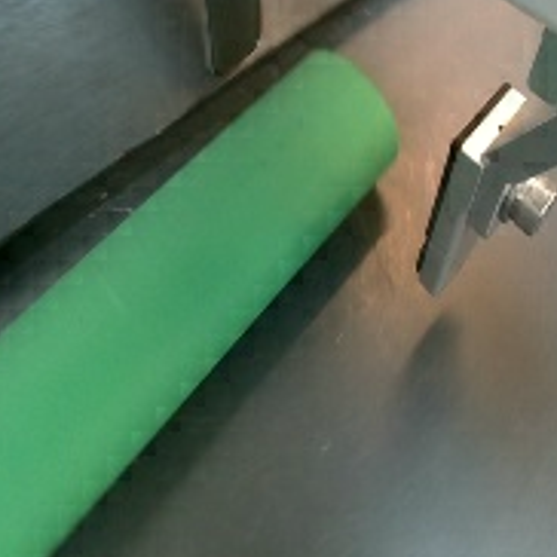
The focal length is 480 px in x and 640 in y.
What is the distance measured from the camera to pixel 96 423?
0.109 meters

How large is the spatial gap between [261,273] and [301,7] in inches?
4.01

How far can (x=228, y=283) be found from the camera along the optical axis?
0.403 feet

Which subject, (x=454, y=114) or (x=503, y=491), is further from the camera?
(x=454, y=114)

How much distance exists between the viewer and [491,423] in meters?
0.127

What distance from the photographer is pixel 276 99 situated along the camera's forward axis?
0.145m

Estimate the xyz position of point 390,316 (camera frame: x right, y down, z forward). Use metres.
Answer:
(0.033, 0.008, 0.143)

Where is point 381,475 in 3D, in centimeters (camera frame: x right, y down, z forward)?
(2.6, 3.8, 12.3)

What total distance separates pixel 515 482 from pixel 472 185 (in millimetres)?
60

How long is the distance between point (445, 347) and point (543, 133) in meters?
0.062

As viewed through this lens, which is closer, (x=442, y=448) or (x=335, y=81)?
(x=442, y=448)

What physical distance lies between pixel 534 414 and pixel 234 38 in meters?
0.124

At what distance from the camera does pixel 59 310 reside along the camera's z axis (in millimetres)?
118

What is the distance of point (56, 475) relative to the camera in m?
0.105

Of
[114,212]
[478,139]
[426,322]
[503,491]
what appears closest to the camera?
[478,139]

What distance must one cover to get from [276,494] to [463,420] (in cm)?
5.1

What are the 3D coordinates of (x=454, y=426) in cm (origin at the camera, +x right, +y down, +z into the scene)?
(4.7, 2.9, 12.7)

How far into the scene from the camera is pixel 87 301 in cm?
11.8

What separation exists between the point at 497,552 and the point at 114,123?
5.82 inches

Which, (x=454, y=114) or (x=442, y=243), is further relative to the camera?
(x=454, y=114)

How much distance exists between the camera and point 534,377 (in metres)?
0.131

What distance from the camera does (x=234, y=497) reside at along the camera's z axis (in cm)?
12.4

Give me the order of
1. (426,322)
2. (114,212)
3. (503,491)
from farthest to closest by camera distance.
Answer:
(114,212) > (426,322) > (503,491)
